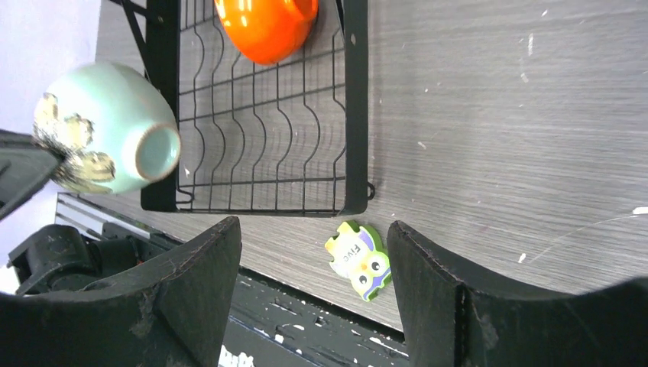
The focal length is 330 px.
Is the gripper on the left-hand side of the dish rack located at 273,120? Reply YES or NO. NO
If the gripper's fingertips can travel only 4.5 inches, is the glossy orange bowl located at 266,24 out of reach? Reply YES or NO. YES
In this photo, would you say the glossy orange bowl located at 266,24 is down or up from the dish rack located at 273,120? up
